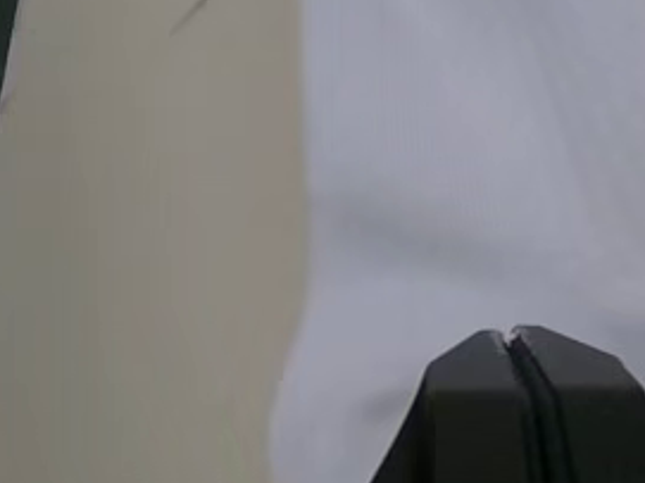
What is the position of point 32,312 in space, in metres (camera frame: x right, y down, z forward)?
(-0.049, 0.012, 0.166)

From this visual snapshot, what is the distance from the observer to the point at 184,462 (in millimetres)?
140

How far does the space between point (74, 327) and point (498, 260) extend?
0.072 metres

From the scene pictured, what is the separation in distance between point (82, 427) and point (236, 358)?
0.086 feet

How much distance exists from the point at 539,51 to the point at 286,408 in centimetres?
8.0

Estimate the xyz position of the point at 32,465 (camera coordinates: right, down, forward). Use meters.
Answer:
(-0.044, 0.035, 0.148)

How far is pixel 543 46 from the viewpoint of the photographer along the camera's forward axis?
0.550 ft

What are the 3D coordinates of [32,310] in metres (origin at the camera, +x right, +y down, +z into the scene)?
(-0.050, 0.012, 0.167)

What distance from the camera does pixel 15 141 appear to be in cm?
19.3

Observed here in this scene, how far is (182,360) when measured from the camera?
15.2 centimetres

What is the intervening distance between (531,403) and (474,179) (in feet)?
0.268

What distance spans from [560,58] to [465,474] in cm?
11.5

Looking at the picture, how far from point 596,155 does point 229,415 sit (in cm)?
7.2

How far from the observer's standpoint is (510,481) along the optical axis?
6.5 centimetres

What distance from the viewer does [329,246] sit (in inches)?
6.17

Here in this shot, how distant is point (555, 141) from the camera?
6.05 inches

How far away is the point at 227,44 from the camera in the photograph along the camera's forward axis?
0.194 meters

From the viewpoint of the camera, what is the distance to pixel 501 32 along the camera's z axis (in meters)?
0.174
